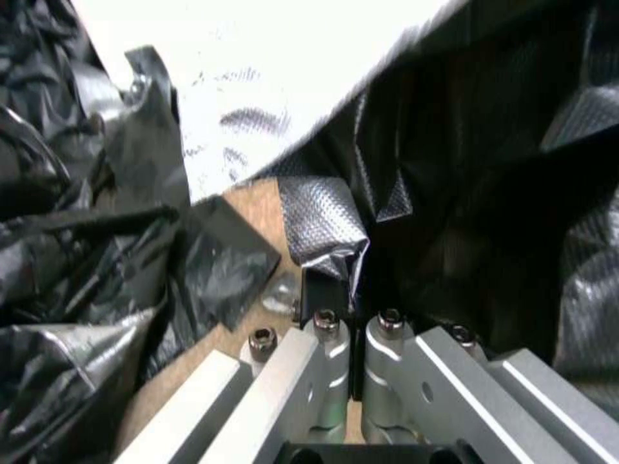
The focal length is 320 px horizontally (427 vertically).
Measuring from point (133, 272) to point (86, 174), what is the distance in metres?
0.162

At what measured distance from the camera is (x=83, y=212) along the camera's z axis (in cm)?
32.0

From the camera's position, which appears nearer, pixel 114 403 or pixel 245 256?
pixel 114 403

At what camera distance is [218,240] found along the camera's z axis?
14.72 inches

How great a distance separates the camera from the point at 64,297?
0.294 meters

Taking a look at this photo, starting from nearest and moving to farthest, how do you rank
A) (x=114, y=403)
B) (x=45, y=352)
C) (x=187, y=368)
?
1. (x=45, y=352)
2. (x=114, y=403)
3. (x=187, y=368)

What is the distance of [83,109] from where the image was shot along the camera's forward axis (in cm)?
44.1

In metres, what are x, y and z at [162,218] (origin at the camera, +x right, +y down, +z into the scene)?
(-0.165, -0.011, 0.356)

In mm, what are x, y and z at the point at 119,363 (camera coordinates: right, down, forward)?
(-164, 86, 271)

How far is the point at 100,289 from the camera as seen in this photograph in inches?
12.31

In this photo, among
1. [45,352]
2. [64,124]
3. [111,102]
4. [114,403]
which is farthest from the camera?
[111,102]

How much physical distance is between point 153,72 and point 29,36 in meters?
0.146

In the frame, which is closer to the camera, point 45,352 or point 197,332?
point 45,352

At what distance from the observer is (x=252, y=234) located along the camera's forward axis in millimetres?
387

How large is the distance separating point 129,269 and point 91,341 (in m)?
0.080

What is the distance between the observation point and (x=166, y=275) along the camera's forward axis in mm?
343

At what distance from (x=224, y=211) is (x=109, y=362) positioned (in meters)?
0.181

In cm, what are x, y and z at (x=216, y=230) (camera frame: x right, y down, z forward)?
(-11.1, -0.2, 38.1)

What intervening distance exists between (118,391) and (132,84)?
0.389m

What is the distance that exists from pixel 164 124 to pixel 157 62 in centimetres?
8.4

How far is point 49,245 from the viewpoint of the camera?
0.975 feet

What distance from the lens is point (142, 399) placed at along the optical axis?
314 mm

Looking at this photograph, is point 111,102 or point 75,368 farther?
point 111,102
